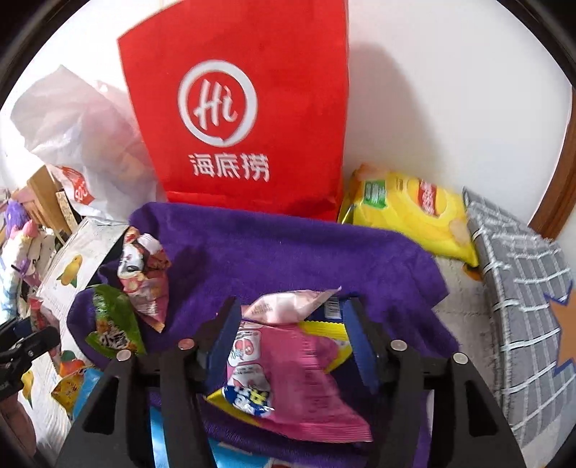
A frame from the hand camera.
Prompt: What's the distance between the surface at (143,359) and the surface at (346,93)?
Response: about 195mm

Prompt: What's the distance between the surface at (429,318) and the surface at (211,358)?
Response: about 151mm

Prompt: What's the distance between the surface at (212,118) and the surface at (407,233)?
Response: about 224mm

